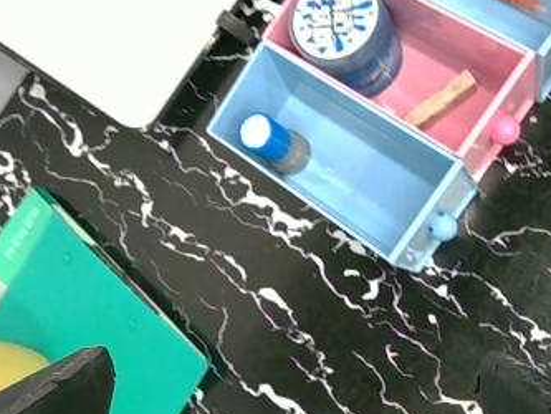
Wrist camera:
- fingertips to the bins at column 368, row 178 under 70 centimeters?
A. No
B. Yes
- B. Yes
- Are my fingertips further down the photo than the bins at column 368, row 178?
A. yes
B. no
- A. yes
